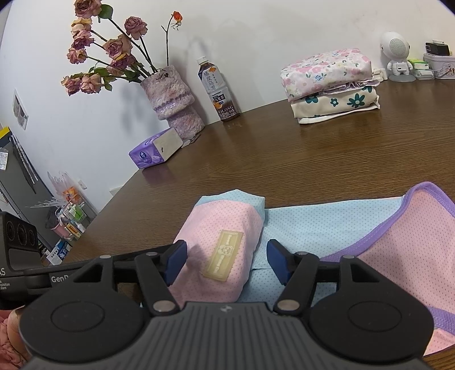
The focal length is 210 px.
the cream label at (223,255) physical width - 0.7 in
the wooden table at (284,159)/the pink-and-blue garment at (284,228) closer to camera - The pink-and-blue garment
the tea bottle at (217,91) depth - 22.3 in
